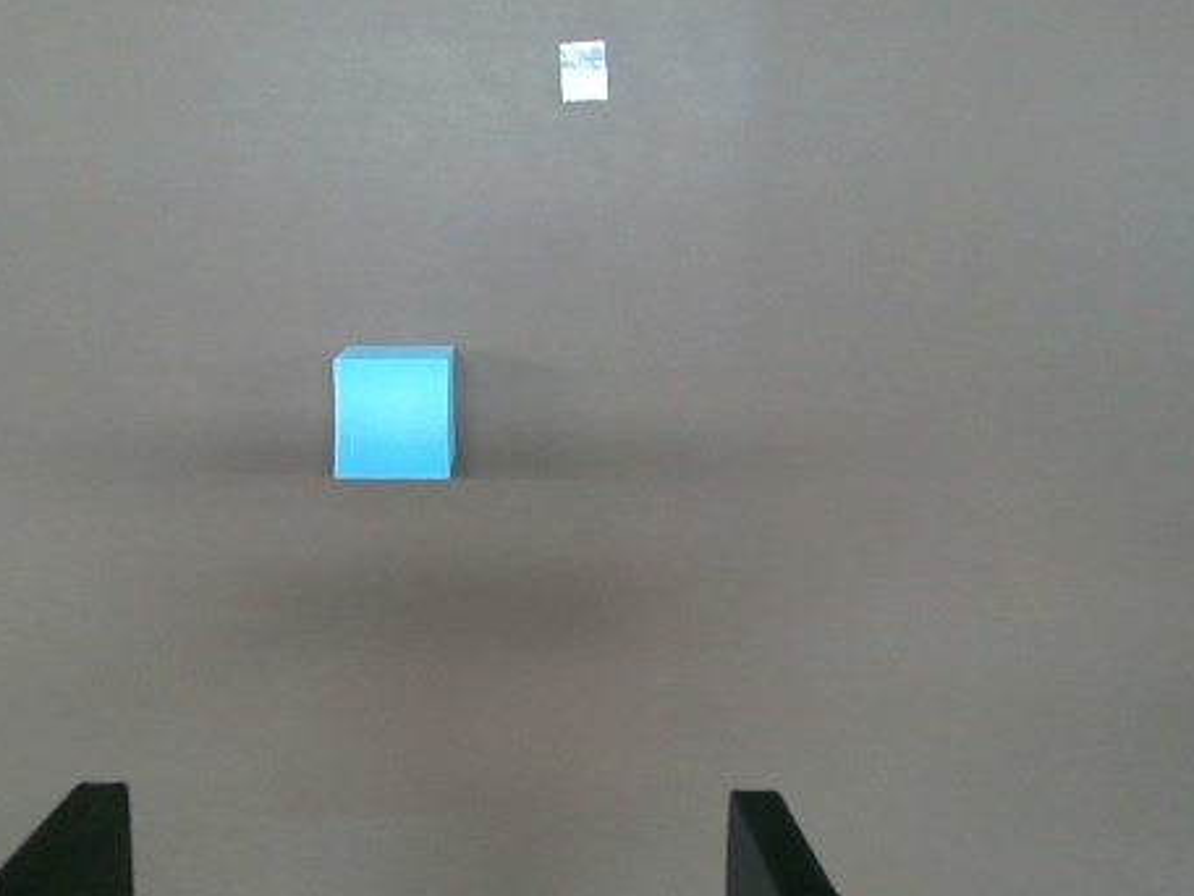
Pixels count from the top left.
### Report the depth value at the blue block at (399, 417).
Around 50.3 cm

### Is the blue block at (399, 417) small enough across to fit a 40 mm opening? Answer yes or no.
No

